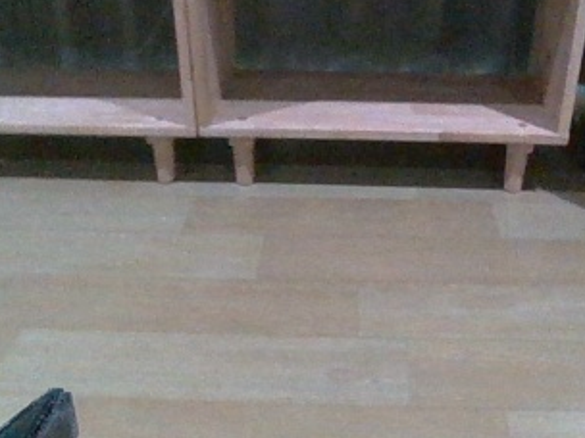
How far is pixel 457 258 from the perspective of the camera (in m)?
1.092

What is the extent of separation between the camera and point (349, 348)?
3.053ft

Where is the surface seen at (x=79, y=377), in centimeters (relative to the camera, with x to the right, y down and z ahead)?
(-24.7, 18.6, 89.4)

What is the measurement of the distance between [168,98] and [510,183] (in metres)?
0.615

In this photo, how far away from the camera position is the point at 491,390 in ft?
2.826

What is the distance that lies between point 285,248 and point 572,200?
0.478m

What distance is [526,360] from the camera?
0.903 m

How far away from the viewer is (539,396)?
0.850 meters

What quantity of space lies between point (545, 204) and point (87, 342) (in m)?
0.732

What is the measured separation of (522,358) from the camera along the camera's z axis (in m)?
0.907

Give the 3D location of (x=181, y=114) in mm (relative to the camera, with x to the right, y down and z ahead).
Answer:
(-187, -178, 1324)

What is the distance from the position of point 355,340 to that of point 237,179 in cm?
45.4

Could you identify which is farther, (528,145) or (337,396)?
(528,145)

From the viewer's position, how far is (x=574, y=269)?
3.487 ft

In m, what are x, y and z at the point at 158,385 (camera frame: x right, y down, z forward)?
(-0.153, 0.192, 0.879)

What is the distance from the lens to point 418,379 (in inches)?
34.63

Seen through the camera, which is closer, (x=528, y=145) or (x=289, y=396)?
(x=289, y=396)

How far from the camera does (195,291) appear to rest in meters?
1.041

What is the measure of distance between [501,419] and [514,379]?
7.1cm

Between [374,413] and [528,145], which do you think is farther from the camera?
[528,145]

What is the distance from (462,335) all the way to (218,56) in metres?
0.684
